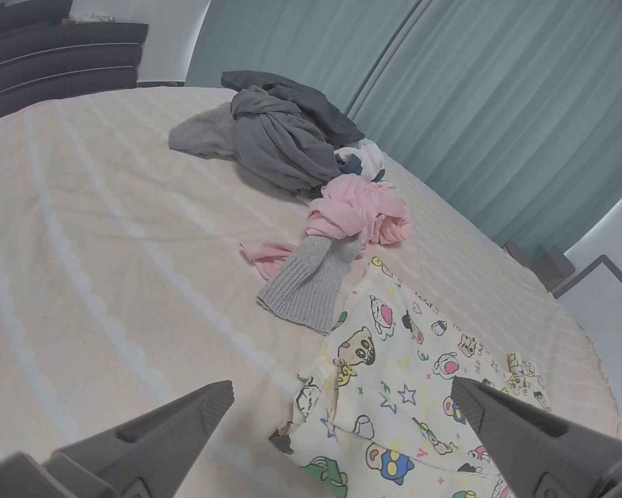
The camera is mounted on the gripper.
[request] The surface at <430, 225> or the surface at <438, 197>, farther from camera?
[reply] surface at <438, 197>
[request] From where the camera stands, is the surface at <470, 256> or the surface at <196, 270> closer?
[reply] surface at <196, 270>
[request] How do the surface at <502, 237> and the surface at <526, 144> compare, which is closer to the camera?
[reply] surface at <526, 144>
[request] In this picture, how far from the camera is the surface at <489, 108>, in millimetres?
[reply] 975
